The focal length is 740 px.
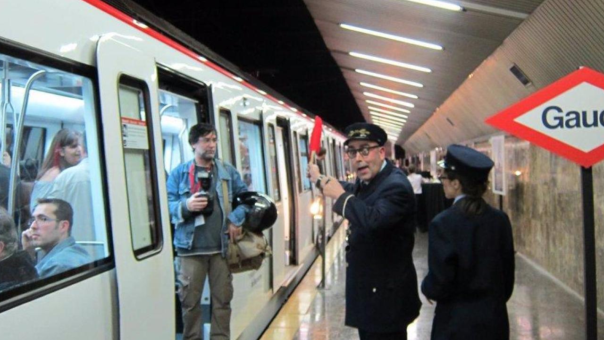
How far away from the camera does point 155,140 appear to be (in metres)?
4.02

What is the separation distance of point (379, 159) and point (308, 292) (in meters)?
5.98

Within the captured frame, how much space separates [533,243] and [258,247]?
25.0ft

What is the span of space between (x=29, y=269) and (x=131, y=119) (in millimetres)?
1098

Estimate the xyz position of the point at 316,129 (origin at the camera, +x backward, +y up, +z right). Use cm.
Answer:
(-484, 27, 9)

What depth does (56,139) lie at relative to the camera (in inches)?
128

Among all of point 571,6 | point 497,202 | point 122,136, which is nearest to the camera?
point 122,136

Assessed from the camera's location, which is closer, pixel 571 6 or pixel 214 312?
pixel 214 312

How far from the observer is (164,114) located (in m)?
7.03

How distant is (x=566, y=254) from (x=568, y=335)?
254 centimetres

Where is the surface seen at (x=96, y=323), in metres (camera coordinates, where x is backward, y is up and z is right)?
(-3.17, -0.65, -0.87)

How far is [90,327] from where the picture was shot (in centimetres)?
311

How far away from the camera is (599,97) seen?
3.68 metres

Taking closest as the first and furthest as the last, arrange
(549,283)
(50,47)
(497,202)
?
1. (50,47)
2. (549,283)
3. (497,202)

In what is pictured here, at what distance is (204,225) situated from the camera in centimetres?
508

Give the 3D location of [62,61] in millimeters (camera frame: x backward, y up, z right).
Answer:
(-3052, 443, -976)

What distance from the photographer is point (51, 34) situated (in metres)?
2.98

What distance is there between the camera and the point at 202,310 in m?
6.55

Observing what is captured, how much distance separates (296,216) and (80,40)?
627cm

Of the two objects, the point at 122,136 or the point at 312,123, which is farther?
the point at 312,123

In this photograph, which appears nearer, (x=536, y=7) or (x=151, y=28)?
(x=151, y=28)

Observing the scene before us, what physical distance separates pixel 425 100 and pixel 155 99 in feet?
49.5

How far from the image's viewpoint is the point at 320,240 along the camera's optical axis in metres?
10.8
